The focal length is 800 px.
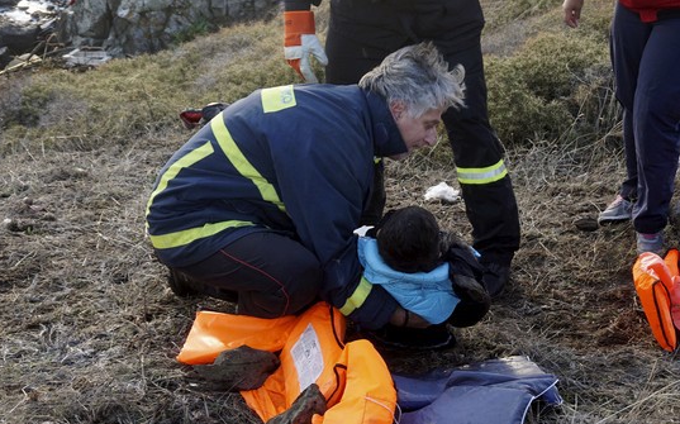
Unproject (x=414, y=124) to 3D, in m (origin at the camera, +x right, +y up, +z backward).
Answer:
(0.26, 0.31, -2.80)

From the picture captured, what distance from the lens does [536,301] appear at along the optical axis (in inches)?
137

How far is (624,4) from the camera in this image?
3315 millimetres

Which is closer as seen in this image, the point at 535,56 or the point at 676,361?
the point at 676,361

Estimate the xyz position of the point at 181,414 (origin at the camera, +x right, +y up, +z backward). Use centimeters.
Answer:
(-55, -71, -281)

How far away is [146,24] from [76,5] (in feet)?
5.55

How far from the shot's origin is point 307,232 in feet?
9.06

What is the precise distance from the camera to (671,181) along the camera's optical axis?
3332mm

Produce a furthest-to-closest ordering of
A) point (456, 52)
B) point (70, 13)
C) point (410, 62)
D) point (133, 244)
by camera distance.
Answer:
point (70, 13)
point (133, 244)
point (456, 52)
point (410, 62)

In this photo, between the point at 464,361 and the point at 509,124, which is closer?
the point at 464,361

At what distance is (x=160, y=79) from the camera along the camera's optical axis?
29.2ft

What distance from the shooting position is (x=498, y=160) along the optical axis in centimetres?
342

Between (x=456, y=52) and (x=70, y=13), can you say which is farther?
(x=70, y=13)

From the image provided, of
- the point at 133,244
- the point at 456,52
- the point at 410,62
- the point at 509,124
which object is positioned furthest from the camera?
the point at 509,124

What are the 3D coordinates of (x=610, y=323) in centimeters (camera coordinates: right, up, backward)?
(112, -46, -324)

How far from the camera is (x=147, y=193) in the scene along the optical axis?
494cm

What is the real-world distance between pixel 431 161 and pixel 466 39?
1715 mm

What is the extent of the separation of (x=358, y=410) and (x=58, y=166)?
389 centimetres

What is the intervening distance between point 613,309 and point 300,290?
1.40 metres

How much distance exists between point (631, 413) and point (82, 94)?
21.0ft

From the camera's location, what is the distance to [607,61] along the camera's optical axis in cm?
539

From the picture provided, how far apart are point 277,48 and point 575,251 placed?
6.22m

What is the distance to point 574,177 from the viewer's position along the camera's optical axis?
15.0 feet
